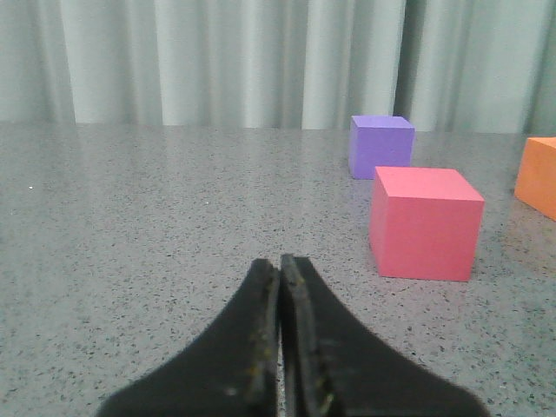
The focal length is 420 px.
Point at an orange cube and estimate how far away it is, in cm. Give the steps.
Position in the image: (535, 186)
Endpoints: (535, 137), (535, 208)
Size in pixels = 208 − 137 = 71 px
True size ≈ 6.6 cm
Distance from the camera = focal length × true size / size in pixels = 420 × 6.6 / 71 = 39.0 cm
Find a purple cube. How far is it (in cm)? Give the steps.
Position in the image: (380, 139)
Endpoints: (350, 147), (412, 147)
Size in pixels = 412 − 350 = 62 px
True size ≈ 6.5 cm
Distance from the camera = focal length × true size / size in pixels = 420 × 6.5 / 62 = 44.0 cm
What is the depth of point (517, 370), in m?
0.21
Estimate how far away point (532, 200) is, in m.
0.41
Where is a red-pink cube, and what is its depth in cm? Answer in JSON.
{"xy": [426, 208], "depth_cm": 27.0}
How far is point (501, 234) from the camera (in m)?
0.35
